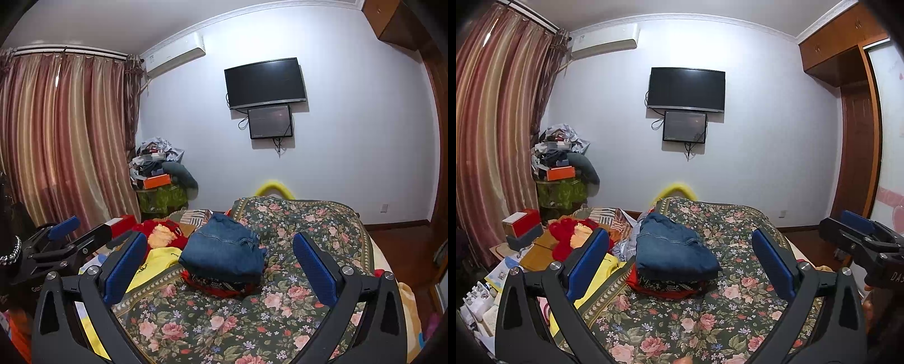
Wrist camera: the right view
### How long would the smaller screen at (684, 130) be if I held it up to a ruler? No need to be exact.
0.4 m

